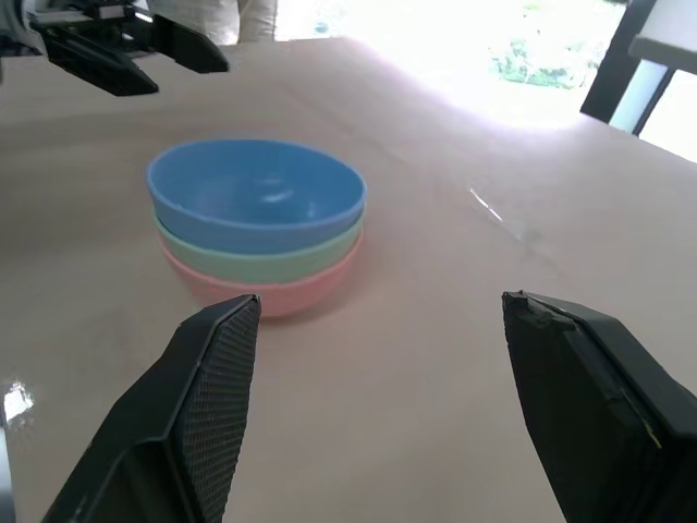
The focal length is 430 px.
Query: How much extra distance from the camera does the surface at (x=427, y=82) have compared with the surface at (x=350, y=327)? Reply in plain English.
Result: 43.0 cm more distance.
Query: The surface at (x=211, y=251) — depth? Reply in plain English.
Result: The camera is 22.8 cm from the surface at (x=211, y=251).
Query: Find how much deeper the surface at (x=561, y=226) is than the surface at (x=78, y=58) in this image. Reply in plain English.
Result: The surface at (x=561, y=226) is farther by 12.2 cm.
Query: Say the depth of the surface at (x=313, y=301). Reply in plain English.
Result: It's 27.2 cm away.
Query: depth of the surface at (x=234, y=305)
Reply in plain English.
Result: 9.0 cm.
